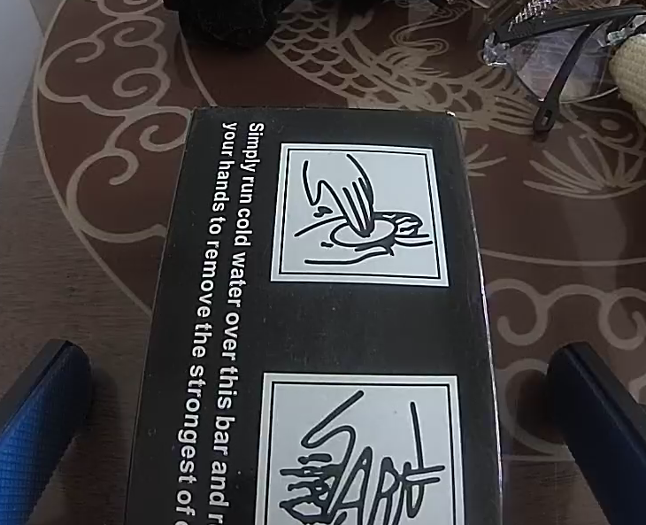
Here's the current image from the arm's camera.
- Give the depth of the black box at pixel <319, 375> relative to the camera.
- About 0.082m.
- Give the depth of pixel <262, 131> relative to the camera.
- About 0.105m.
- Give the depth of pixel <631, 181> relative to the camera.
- About 0.143m.
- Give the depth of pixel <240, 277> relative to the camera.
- About 0.090m.
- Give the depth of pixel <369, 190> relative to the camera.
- About 0.099m.
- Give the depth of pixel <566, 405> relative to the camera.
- About 0.102m.
